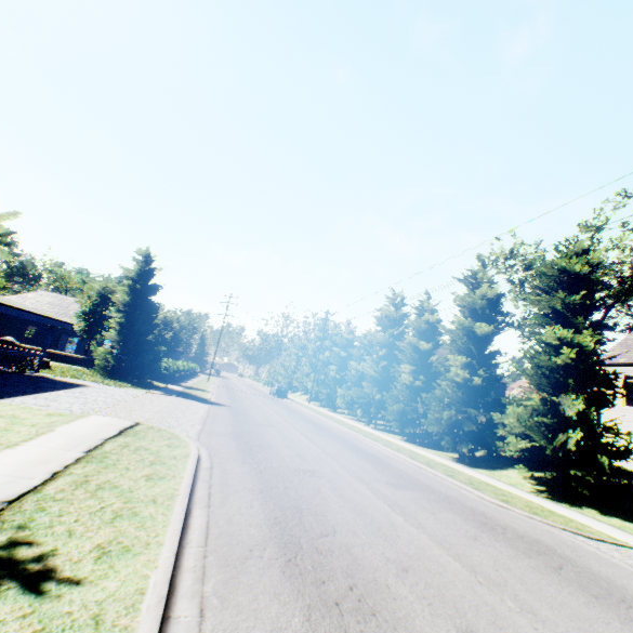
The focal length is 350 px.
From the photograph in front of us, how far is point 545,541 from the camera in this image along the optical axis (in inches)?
305

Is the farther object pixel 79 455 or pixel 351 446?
pixel 351 446

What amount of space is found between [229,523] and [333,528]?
1.82 meters

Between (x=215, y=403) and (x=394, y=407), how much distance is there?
38.6 feet

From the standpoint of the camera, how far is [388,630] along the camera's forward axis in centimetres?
367

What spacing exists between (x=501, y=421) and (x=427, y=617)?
42.5 feet

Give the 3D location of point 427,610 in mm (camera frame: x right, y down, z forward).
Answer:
(1332, 3522, 4164)

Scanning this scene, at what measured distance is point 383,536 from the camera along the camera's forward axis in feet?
20.2

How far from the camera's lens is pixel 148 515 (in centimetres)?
489

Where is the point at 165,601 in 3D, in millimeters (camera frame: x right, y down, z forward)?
(-1412, 2662, 3274)

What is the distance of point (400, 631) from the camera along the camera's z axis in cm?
369

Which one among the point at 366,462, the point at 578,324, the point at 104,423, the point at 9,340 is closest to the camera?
the point at 104,423

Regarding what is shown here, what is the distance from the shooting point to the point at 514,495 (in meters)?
11.9

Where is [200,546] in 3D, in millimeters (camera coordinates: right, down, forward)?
(-1515, 3029, 4584)

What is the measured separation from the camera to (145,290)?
84.4 feet

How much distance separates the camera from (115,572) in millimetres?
3522

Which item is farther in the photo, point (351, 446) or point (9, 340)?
point (9, 340)

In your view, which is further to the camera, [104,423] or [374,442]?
[374,442]

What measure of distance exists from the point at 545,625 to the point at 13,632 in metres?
5.61

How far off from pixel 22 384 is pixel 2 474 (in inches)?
451

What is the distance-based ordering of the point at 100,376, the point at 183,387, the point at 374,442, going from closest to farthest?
the point at 374,442 → the point at 100,376 → the point at 183,387

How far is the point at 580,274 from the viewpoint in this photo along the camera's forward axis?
13.7 metres

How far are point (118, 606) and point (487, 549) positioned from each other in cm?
631
